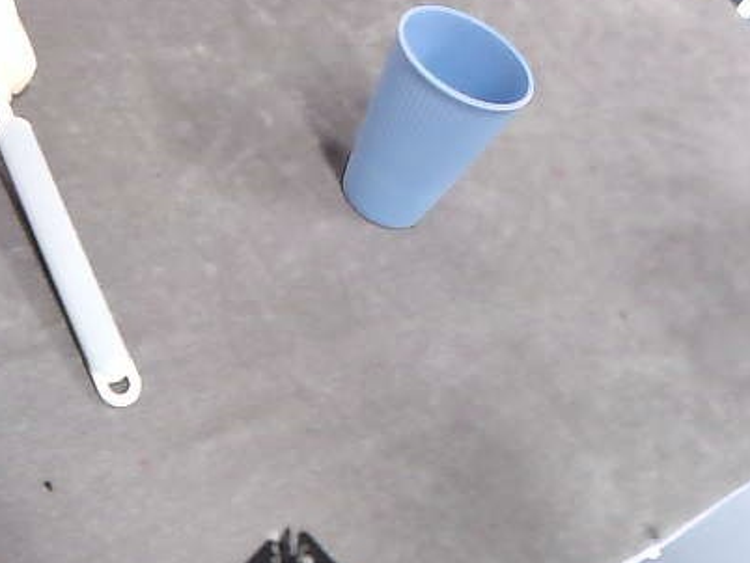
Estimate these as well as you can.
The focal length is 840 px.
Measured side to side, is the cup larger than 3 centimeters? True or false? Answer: true
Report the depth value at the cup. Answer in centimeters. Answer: 45.4 centimeters
